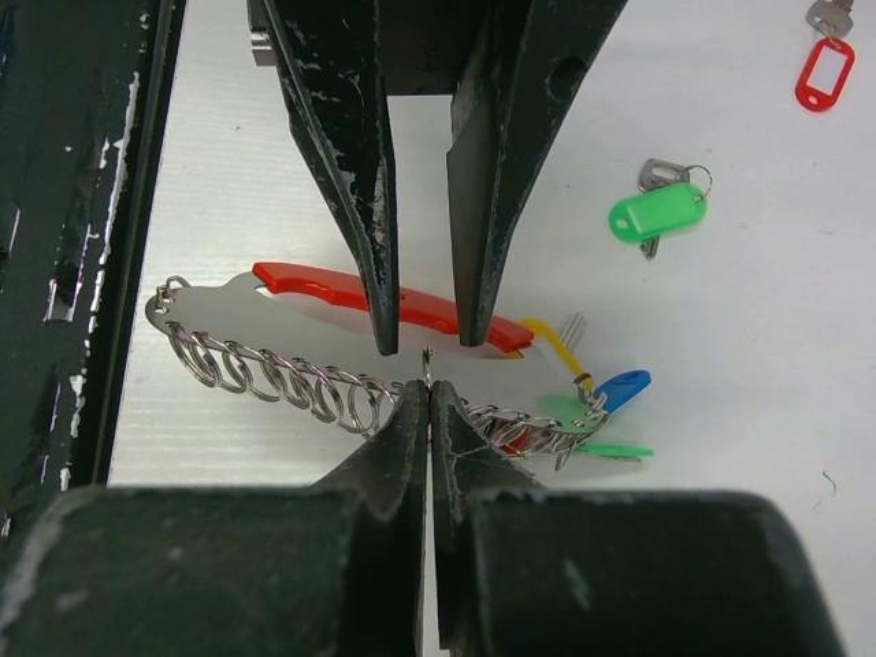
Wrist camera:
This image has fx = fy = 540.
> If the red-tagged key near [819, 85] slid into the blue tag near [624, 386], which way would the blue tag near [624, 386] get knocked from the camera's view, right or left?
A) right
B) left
B
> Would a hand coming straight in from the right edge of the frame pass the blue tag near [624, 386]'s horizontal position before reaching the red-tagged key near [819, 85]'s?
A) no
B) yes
A
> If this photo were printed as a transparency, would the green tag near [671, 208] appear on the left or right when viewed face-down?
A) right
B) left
B
